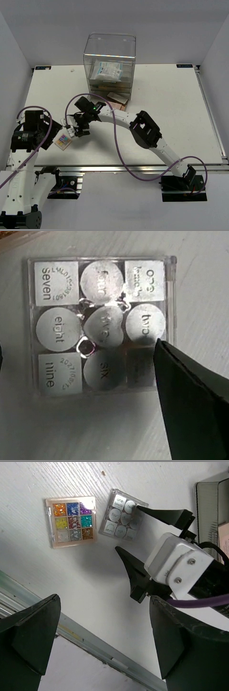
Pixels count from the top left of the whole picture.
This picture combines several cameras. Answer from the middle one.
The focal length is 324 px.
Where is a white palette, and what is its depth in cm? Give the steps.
Location: (102, 326)
Edge pixels: (31, 328), (173, 325)
Size in the image = sqrt((173 - 31)**2 + (328 - 325)**2) = 142 px
Real size ~ 7.1 cm
Distance = focal length * real size / size in the image = 324 * 7.1 / 142 = 16.2 cm
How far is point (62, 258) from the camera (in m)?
0.149
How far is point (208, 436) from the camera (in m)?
0.084
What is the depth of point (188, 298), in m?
0.166
